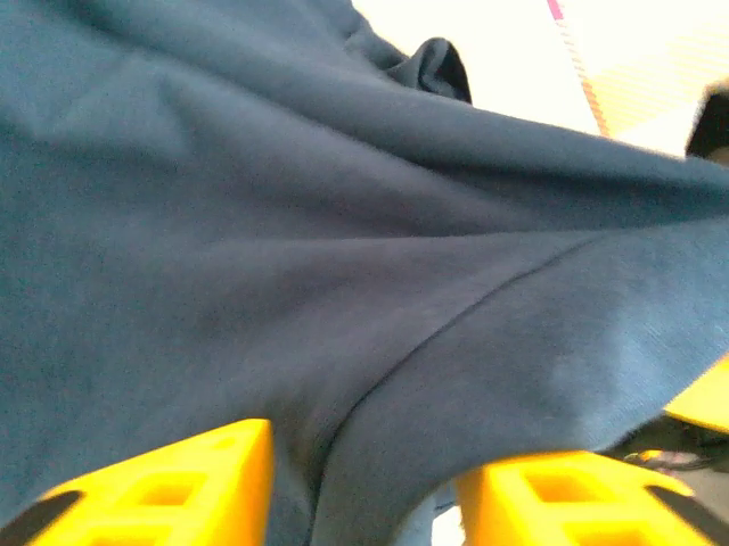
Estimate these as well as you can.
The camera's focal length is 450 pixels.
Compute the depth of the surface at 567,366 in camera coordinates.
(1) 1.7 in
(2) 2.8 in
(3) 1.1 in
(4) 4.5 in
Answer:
(2)
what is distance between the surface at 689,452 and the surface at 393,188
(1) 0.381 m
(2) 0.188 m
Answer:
(1)
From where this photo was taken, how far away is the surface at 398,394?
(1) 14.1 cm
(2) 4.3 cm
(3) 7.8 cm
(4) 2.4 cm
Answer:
(3)
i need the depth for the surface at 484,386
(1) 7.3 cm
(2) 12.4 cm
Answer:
(1)
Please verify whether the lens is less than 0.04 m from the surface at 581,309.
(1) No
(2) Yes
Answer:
(1)
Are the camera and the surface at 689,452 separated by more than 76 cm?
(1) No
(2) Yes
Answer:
(1)
